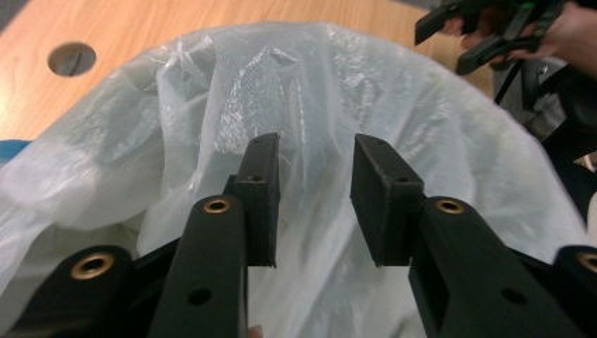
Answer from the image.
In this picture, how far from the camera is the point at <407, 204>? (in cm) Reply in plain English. Judging by eye, the point at <407, 204> is 7.7 centimeters from the camera.
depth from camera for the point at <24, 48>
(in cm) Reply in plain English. The picture puts the point at <24, 48> at a depth of 34.5 centimeters.
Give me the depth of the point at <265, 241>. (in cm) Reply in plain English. In camera coordinates, the point at <265, 241> has a depth of 8.0 centimeters.
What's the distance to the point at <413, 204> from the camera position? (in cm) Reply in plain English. Along the camera's viewing axis, the point at <413, 204> is 7.7 centimeters out.
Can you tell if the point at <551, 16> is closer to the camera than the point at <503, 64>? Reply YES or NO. YES
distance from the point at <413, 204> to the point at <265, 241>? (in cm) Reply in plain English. The actual distance between the point at <413, 204> and the point at <265, 241> is close to 3.9 centimeters.
